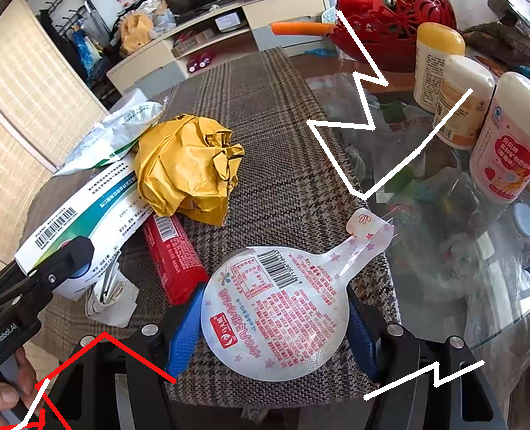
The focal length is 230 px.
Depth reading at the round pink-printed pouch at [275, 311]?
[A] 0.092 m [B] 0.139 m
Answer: [A] 0.092 m
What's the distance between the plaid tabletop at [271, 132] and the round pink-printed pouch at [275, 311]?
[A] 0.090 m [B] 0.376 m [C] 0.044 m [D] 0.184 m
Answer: [D] 0.184 m
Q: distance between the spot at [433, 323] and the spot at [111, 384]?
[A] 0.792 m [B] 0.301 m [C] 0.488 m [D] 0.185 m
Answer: [B] 0.301 m
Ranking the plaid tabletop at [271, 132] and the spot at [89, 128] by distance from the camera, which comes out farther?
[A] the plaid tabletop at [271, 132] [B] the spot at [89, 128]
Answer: [B] the spot at [89, 128]
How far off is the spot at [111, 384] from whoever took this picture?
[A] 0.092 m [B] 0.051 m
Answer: [B] 0.051 m
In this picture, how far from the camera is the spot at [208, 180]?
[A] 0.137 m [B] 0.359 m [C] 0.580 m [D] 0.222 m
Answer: [A] 0.137 m
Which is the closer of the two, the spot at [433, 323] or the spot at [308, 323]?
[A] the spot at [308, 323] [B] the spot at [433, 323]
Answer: [A] the spot at [308, 323]
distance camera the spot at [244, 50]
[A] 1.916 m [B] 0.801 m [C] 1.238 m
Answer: [C] 1.238 m
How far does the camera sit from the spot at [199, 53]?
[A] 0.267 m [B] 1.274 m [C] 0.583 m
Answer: [B] 1.274 m
